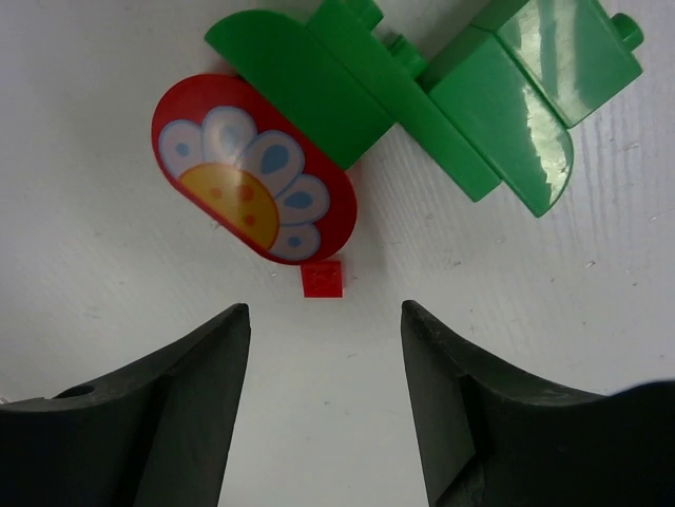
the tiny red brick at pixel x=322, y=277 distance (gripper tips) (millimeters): 22
